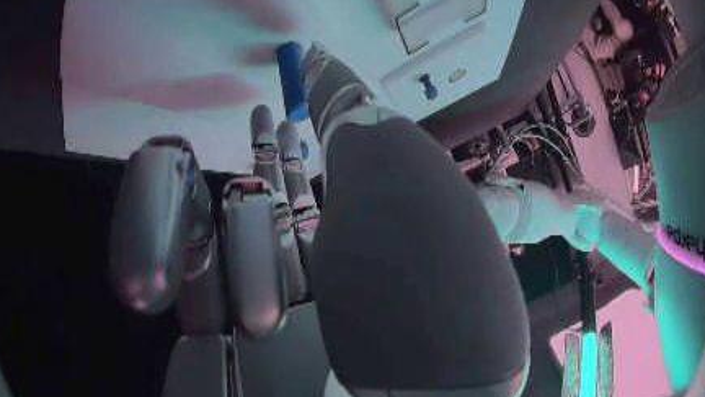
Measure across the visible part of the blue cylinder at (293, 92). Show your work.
Real size ≈ 4.0 cm
Edges: (288, 43), (296, 120)
Size in the image = √((296 − 288)² + (120 − 43)²) = 77 px
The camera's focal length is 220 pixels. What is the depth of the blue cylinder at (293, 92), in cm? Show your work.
Depth = focal length × real size ÷ size in the image = 220 × 4.0 ÷ 77 = 11.4 cm
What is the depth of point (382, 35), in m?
0.149
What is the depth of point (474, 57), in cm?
20.8
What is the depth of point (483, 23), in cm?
15.9
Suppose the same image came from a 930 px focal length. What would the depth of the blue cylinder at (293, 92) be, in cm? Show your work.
Depth = focal length × real size ÷ size in the image = 930 × 4.0 ÷ 77 = 48.3 cm
